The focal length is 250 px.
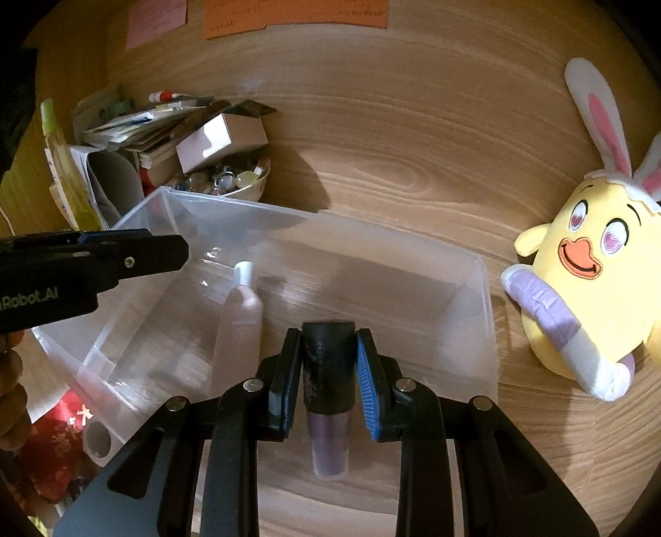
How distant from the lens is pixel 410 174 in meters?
0.23

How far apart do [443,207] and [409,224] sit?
45 millimetres

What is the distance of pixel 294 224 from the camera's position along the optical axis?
0.16 meters

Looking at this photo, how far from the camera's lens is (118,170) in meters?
0.18

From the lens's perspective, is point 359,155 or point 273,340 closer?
point 273,340

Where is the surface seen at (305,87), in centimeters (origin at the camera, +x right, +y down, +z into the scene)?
(-2.0, -18.6, 20.4)

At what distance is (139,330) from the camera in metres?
0.17

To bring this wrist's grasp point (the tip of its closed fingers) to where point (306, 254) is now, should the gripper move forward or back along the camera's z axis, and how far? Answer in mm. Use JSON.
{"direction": "forward", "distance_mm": 53}

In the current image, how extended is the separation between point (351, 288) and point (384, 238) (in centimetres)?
5.6

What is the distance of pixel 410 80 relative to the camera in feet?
0.55

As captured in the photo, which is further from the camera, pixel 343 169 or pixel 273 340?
pixel 343 169

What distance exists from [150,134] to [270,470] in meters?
0.30

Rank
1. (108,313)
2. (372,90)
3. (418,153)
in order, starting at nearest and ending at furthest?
(108,313) < (372,90) < (418,153)

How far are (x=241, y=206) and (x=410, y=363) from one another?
0.539 ft

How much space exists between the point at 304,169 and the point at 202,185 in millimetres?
115

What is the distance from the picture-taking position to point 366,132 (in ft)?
0.72

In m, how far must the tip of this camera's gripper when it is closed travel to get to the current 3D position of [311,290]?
0.08

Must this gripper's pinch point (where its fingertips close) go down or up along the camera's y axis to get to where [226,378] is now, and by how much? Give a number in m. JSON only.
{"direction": "down", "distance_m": 0.030}

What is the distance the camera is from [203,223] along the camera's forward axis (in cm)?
19.1

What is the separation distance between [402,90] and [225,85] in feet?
0.65

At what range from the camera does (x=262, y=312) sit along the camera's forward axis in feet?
0.58

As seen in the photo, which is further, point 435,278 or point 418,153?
point 418,153

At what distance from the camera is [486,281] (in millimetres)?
129

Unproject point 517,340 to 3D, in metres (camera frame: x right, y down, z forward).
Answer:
(0.179, 0.061, 0.182)

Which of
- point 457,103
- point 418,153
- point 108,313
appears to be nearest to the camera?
point 108,313

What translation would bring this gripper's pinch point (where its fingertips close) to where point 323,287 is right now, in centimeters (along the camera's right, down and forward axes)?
(-0.3, -2.6, 7.4)

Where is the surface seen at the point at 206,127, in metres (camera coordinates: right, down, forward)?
(-0.112, -0.138, 0.193)
